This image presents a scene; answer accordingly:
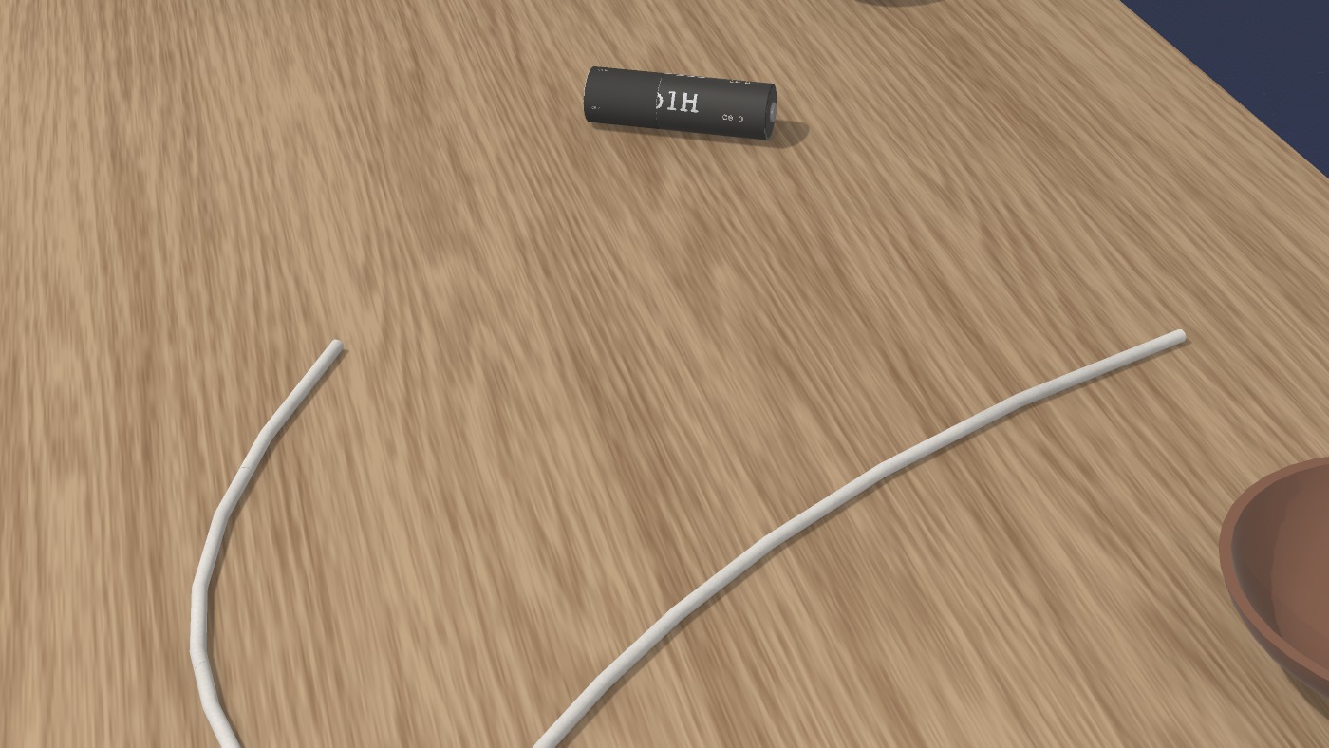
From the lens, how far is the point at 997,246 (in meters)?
0.611

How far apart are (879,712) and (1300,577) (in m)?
0.119

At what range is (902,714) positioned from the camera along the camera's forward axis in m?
0.440

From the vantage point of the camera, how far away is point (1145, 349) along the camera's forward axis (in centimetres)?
55.4

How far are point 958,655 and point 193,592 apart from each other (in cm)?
20.0

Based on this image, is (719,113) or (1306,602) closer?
(1306,602)

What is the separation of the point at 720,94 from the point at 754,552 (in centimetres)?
23.6

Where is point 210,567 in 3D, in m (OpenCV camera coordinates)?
(-0.122, 0.052, 0.485)

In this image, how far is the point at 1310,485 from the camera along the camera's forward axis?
0.475 meters

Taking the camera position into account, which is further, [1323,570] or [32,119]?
[32,119]

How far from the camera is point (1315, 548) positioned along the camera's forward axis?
47.3 cm

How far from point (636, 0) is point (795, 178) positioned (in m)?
0.167

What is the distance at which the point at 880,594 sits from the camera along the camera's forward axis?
18.67 inches

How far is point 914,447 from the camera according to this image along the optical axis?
517 mm

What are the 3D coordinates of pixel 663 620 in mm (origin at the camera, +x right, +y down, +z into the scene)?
(0, 63, 463)

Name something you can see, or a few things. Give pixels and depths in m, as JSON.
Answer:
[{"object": "battery", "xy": [680, 102], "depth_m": 0.667}]

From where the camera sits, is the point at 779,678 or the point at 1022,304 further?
the point at 1022,304

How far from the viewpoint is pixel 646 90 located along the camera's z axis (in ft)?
2.199
